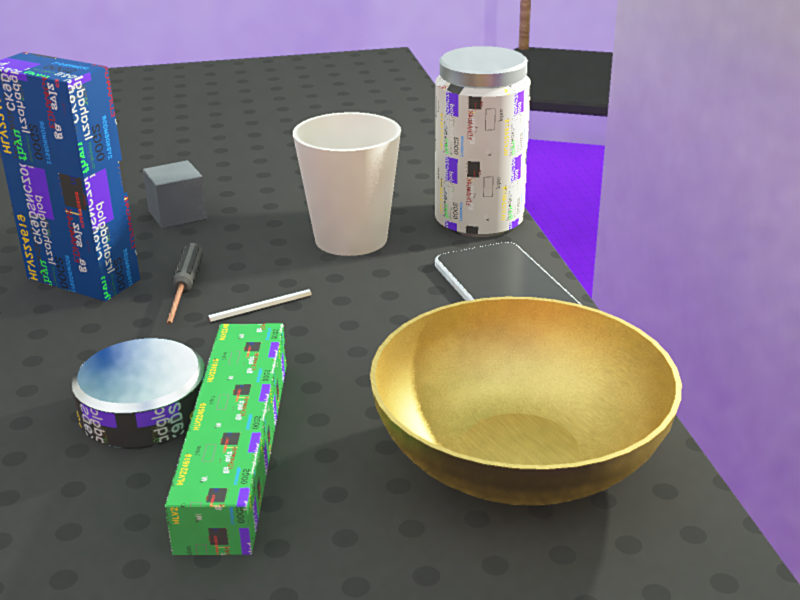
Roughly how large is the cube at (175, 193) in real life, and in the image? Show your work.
True size ≈ 5.6 cm
Endpoints: (170, 164), (181, 224)
Size in the image = √((181 − 170)² + (224 − 164)²) = 61 px
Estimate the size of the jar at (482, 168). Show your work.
True size ≈ 16.2 cm
Endpoints: (482, 46), (482, 236)
Size in the image = 236 − 46 = 190 px
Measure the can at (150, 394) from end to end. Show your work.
True size ≈ 7.8 cm
Endpoints: (73, 394), (198, 394)
Size in the image = 198 − 73 = 125 px
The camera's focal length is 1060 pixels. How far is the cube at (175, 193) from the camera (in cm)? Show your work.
Distance = focal length × true size ÷ size in the image = 1060 × 5.6 ÷ 61 = 97.3 cm
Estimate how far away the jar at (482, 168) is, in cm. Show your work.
Distance = focal length × true size ÷ size in the image = 1060 × 16.2 ÷ 190 = 90.4 cm
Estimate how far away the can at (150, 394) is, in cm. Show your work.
Distance = focal length × true size ÷ size in the image = 1060 × 7.8 ÷ 125 = 66.1 cm
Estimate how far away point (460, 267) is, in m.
0.864
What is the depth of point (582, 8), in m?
3.232
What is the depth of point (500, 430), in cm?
67.8
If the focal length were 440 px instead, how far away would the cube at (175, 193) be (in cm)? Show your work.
Distance = focal length × true size ÷ size in the image = 440 × 5.6 ÷ 61 = 40.4 cm
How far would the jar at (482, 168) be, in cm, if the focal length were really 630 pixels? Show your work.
Distance = focal length × true size ÷ size in the image = 630 × 16.2 ÷ 190 = 53.7 cm
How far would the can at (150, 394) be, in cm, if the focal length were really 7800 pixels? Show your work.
Distance = focal length × true size ÷ size in the image = 7800 × 7.8 ÷ 125 = 486.7 cm
